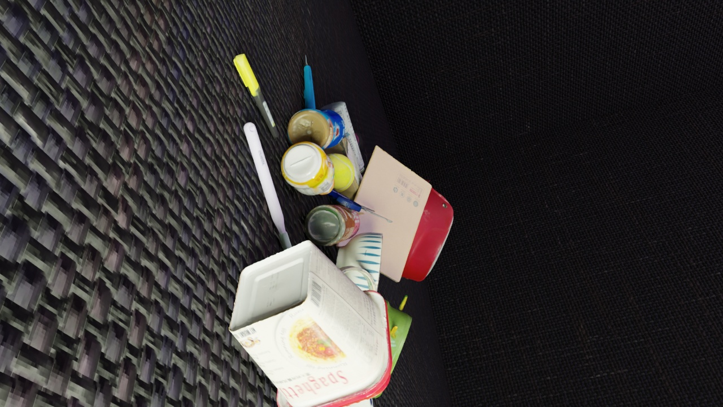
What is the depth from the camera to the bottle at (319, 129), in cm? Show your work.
Edge pixels: (287, 128), (344, 128)
Real span across the line of sight ≈ 9.3 cm
Span in the image = 344 − 287 = 57 px
Focal length ≈ 520 px
Distance = focal length × real span / span in the image = 520 × 9.3 / 57 = 84.8 cm
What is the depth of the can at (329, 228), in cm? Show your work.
Edge pixels: (305, 224), (359, 224)
Real span across the line of sight ≈ 8.1 cm
Span in the image = 359 − 305 = 54 px
Distance = focal length × real span / span in the image = 520 × 8.1 / 54 = 78.0 cm
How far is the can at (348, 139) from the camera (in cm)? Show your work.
Edge pixels: (337, 101), (360, 176)
Real span across the line of sight ≈ 15.6 cm
Span in the image = √((360 − 337)² + (176 − 101)²) = 78 px
Distance = focal length × real span / span in the image = 520 × 15.6 / 78 = 104.0 cm
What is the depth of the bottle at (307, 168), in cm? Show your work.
Edge pixels: (308, 141), (308, 195)
Real span across the line of sight ≈ 7.3 cm
Span in the image = 195 − 141 = 54 px
Distance = focal length × real span / span in the image = 520 × 7.3 / 54 = 70.3 cm
